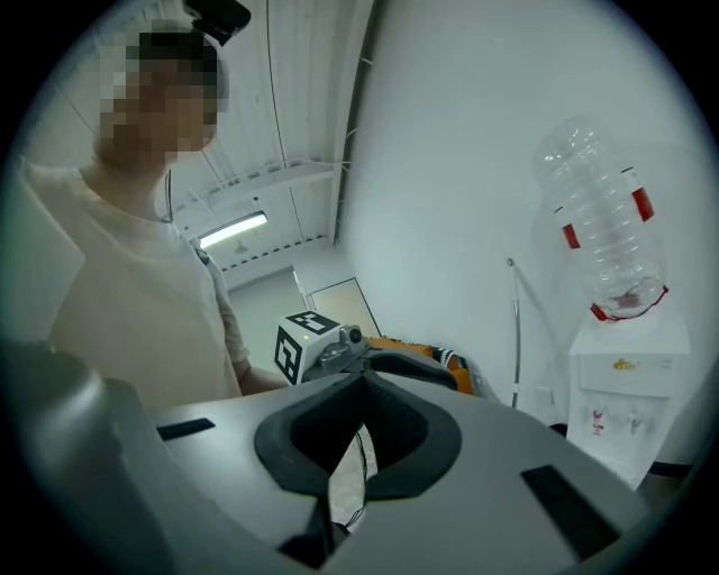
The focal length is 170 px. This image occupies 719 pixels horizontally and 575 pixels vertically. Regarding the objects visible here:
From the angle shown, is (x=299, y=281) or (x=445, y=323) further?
(x=299, y=281)

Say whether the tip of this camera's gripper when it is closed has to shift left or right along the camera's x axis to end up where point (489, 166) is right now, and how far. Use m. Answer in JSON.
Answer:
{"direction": "right", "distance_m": 0.534}

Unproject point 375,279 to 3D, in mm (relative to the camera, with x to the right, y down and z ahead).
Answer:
(189, -135, 2221)

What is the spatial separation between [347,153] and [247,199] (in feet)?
4.058

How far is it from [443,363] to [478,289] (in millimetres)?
555

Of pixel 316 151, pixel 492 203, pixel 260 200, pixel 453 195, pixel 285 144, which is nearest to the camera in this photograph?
pixel 492 203

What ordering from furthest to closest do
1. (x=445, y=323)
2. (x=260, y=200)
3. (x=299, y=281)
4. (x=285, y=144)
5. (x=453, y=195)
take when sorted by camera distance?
(x=299, y=281)
(x=260, y=200)
(x=285, y=144)
(x=445, y=323)
(x=453, y=195)

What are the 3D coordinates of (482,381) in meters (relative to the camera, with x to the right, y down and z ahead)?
(0.817, 0.622, 0.917)

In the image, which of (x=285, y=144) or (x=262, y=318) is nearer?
(x=285, y=144)

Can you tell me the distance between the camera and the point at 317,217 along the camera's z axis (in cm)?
273.2

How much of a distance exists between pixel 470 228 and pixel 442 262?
0.998 ft

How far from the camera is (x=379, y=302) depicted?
240.4cm

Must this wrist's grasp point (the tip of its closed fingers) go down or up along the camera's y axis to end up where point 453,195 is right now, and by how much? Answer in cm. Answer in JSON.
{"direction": "up", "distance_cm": 53.4}

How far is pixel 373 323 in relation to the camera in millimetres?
2967

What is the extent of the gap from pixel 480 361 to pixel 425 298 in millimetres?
613

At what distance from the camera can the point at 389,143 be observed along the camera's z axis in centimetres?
98.8

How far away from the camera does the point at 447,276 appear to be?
100.1 cm

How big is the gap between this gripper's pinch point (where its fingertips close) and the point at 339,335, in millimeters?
59

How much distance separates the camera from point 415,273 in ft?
4.374

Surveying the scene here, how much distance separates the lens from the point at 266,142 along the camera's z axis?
119.1 centimetres

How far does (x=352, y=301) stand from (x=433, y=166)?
2547 millimetres

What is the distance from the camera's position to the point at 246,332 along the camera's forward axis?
116.22 inches

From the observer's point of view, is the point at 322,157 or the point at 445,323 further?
the point at 322,157

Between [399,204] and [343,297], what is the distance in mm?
2169

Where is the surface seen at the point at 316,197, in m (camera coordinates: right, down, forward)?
(-0.657, -1.341, 2.237)

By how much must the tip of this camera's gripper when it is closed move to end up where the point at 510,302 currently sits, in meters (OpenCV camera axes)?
(0.701, 0.009, 0.531)

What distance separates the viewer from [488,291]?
0.745 metres
